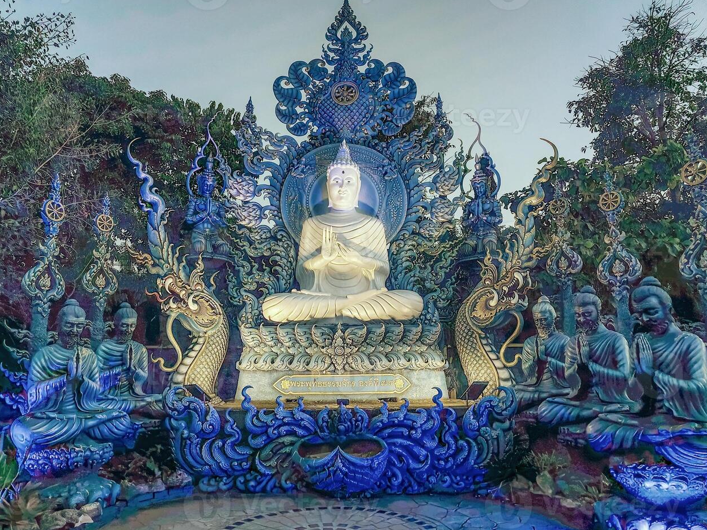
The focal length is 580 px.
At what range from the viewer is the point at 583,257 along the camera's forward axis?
7667mm

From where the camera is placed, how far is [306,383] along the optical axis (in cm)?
701

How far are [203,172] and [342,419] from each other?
380 centimetres

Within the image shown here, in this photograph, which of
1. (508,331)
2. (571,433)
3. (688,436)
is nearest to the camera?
(688,436)

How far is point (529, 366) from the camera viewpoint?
6767 millimetres

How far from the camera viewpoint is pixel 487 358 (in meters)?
7.06

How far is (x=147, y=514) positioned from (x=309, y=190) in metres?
4.42

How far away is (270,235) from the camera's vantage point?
25.5ft

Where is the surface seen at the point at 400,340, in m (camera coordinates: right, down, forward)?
(0.58, 0.93, 7.24)

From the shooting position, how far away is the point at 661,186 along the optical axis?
7.80m

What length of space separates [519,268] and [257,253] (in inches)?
130

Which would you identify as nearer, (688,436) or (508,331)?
(688,436)

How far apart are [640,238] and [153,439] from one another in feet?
21.2

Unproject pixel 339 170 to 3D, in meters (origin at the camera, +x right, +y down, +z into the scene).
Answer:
(-0.19, -1.24, 7.73)

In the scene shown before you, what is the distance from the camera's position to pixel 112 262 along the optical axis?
7200 mm

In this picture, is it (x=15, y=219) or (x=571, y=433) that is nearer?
(x=571, y=433)

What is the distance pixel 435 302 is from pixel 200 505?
3626 mm

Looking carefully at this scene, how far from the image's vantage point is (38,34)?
340 inches

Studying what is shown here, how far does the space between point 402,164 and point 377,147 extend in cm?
43

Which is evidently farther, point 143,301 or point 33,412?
point 143,301

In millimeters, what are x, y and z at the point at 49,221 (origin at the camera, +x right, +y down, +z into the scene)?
(-3372, -485, 6471)

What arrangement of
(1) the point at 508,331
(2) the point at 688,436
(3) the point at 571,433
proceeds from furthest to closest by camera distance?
(1) the point at 508,331 → (3) the point at 571,433 → (2) the point at 688,436

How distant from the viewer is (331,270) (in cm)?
766
